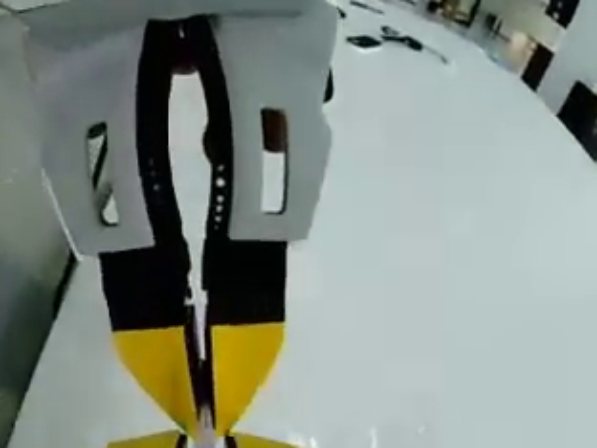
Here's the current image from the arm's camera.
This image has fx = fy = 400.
the spot at (127,12) depth estimate = 7.4 centimetres
the spot at (140,173) depth estimate = 9.5 centimetres
the spot at (456,332) depth estimate = 32.2 centimetres
the spot at (324,230) depth estimate = 34.6 centimetres
the spot at (282,117) depth estimate = 9.9 centimetres
